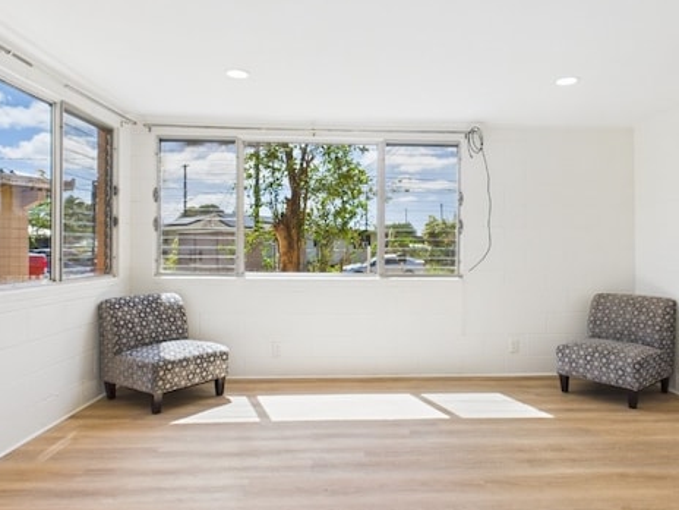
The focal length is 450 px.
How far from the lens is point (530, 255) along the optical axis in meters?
4.18

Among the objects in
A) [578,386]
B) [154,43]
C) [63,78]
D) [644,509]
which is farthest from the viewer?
[578,386]

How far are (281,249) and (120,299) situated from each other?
55.3 inches

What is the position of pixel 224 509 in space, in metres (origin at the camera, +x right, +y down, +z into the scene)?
(-0.52, 1.17, 2.17)

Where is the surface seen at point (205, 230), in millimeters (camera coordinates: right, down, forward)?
(-1240, -234, 4330)

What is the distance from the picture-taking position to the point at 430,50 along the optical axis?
2.56 metres

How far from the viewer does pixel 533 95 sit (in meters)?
3.32

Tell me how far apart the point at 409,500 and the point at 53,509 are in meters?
1.64

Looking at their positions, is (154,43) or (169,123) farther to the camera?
(169,123)

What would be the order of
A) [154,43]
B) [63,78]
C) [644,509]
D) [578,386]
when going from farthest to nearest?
[578,386] > [63,78] > [154,43] > [644,509]

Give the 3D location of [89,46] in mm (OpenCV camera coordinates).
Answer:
(-1446, -1221, 2710)

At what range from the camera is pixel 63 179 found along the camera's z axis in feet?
10.8

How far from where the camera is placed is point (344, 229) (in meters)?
4.38

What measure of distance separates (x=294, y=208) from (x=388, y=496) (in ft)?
9.05

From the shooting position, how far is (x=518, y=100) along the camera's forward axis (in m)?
3.44

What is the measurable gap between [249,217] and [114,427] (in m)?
2.01

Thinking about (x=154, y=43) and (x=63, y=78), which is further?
(x=63, y=78)

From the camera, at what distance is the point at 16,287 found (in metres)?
2.93

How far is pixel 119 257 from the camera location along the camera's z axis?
160 inches

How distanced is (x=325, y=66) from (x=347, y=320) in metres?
2.28

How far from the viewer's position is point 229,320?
4239 mm

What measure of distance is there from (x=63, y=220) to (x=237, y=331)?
1.66 m

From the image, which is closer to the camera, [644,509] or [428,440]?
[644,509]
